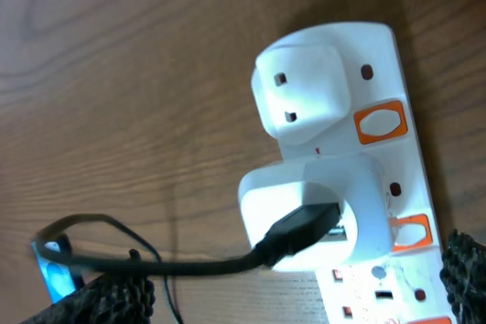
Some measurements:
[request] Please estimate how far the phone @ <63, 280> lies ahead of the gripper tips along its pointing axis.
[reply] approx. 7.3 in
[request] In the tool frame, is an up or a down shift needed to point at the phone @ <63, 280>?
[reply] down
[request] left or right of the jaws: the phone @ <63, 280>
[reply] left
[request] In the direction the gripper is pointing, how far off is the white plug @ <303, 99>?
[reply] approx. 2.7 in
